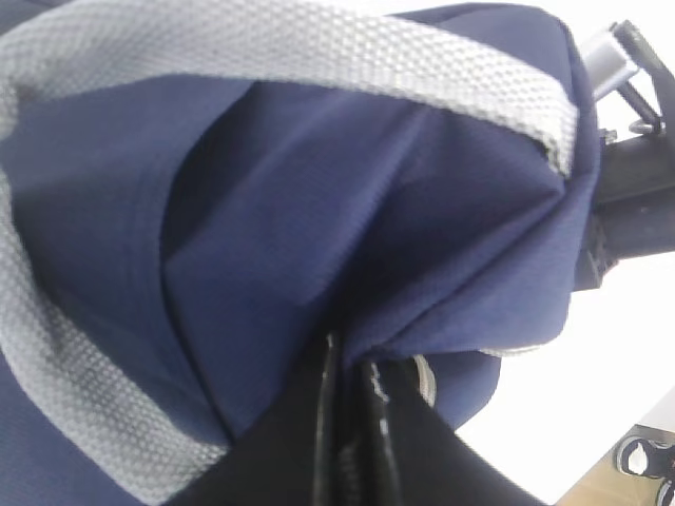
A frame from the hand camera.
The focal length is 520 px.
How far off is pixel (x=517, y=421) from whoever took this picture?
A: 21 centimeters B: 40 centimeters
B
What is the depth separation between pixel (x=329, y=51) and pixel (x=598, y=358), the farther of the two?
A: 64 centimeters B: 35 centimeters
B
Depth check: which is nearer the camera, pixel (x=448, y=93) or pixel (x=632, y=309)?
A: pixel (x=448, y=93) B: pixel (x=632, y=309)
A
In three-dimensional space, how far apart are pixel (x=345, y=124) and pixel (x=517, y=421)?
A: 75 centimeters B: 153 centimeters C: 37 centimeters
C
